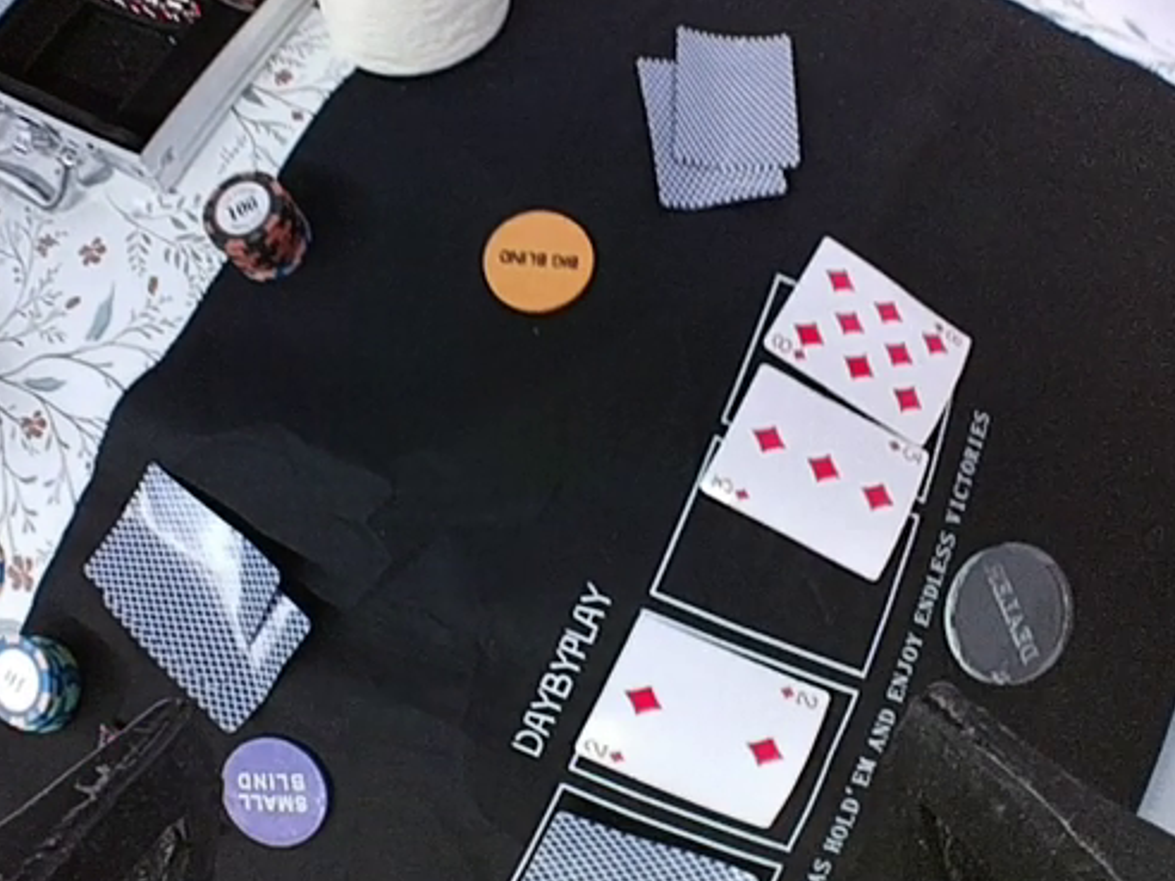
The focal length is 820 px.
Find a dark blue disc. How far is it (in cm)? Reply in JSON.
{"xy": [273, 789], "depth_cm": 28.1}
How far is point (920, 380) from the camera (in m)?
0.33
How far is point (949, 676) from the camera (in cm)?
28.4
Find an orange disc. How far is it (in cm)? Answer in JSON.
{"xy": [540, 263], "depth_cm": 36.0}
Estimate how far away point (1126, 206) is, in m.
0.36
